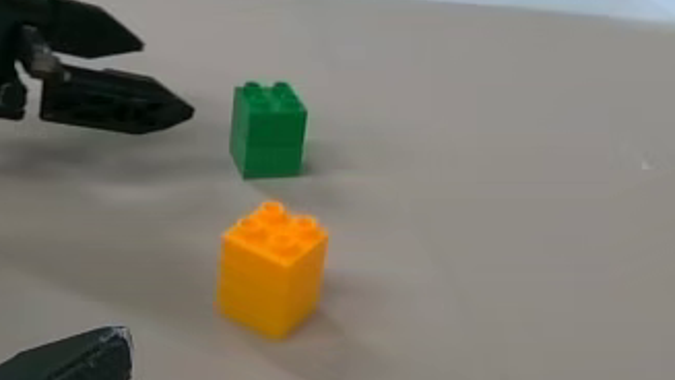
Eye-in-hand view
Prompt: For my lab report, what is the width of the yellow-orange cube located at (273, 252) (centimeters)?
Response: 4 centimeters.

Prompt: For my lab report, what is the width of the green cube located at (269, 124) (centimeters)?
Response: 4 centimeters.

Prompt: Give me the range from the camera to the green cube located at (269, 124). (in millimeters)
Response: 424 millimeters.

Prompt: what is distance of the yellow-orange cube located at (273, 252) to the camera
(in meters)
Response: 0.32 meters.

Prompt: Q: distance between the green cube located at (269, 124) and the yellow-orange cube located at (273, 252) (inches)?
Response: 5 inches.

